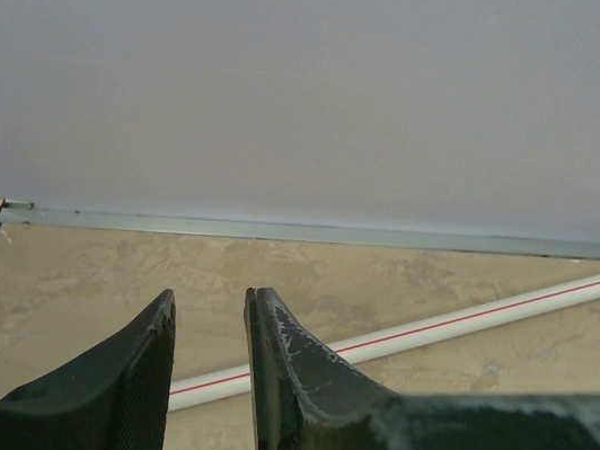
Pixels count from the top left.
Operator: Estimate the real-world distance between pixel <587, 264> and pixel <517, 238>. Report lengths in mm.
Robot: ~84 mm
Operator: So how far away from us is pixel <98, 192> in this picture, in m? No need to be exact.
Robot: ~0.54 m
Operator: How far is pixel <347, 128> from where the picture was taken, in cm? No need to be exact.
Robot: ~46 cm
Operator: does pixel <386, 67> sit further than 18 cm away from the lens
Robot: Yes
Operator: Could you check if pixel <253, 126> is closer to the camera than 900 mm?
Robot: Yes
